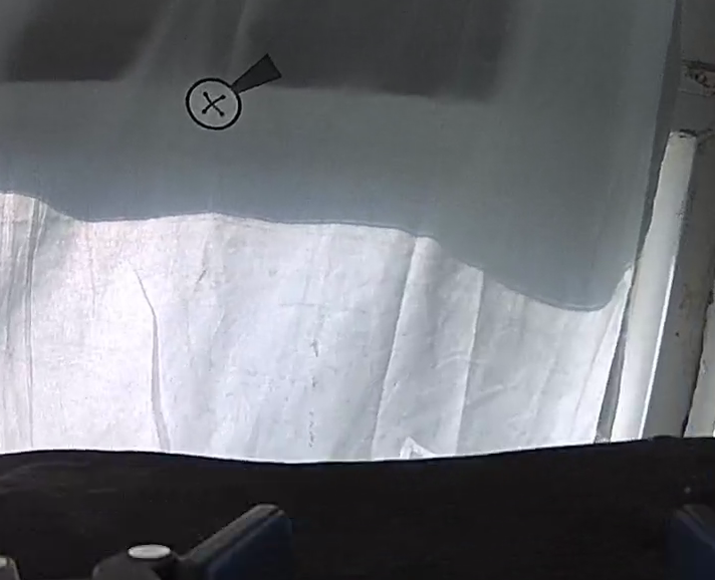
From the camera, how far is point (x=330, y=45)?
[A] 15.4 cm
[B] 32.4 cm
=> [B]
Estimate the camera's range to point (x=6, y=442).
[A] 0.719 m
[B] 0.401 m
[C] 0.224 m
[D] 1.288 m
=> [B]
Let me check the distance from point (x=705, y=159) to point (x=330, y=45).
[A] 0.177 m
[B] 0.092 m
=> [A]
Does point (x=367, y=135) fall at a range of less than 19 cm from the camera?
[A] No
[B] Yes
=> [A]
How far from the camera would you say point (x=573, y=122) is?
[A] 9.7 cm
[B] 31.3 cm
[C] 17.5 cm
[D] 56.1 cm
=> [B]
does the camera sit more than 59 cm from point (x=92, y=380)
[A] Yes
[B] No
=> [B]
